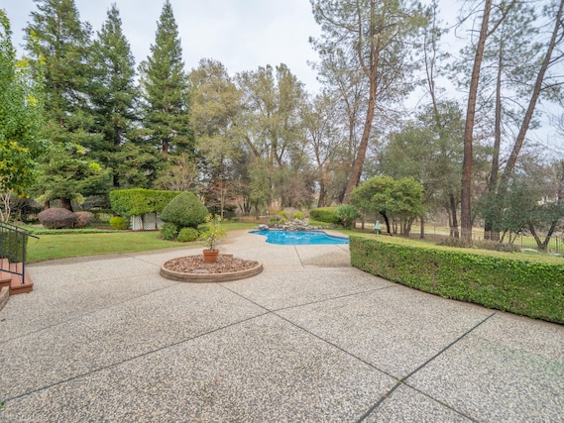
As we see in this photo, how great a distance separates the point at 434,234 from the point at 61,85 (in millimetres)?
25963

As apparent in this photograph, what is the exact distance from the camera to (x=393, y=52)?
572 inches

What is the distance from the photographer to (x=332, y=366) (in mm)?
2210

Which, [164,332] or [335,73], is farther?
[335,73]

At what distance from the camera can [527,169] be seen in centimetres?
1128

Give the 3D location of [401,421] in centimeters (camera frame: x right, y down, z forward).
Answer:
(81, 144, 167)

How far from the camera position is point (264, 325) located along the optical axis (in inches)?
115

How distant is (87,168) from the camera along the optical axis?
1401 centimetres

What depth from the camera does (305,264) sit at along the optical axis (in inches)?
248

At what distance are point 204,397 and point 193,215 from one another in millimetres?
8098

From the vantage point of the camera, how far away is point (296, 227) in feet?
49.7

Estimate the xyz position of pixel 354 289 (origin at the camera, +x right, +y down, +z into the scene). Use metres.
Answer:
(1.29, 1.41, 4.35)

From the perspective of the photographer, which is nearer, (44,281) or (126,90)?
(44,281)

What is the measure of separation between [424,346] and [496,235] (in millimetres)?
12327

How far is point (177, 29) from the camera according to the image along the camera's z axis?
1924 centimetres

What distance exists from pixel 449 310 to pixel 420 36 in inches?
638

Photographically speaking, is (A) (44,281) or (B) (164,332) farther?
(A) (44,281)

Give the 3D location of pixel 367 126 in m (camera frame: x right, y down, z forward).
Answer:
(5.25, -5.34, 15.06)

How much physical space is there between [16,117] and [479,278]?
764 cm

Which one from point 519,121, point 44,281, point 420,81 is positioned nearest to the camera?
point 44,281

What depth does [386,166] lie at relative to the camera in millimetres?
16153

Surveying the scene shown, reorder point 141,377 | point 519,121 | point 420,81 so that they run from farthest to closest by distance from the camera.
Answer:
point 420,81 > point 519,121 > point 141,377

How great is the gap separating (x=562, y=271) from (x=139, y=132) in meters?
20.8
